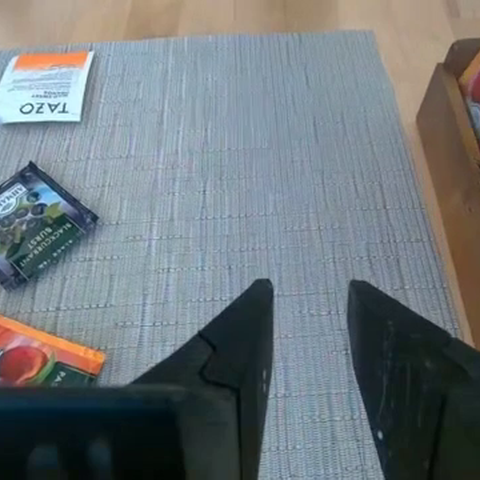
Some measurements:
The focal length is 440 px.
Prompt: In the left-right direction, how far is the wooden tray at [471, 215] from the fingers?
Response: About 9.8 cm to the right.

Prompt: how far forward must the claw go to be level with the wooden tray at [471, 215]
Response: 12.9 cm.

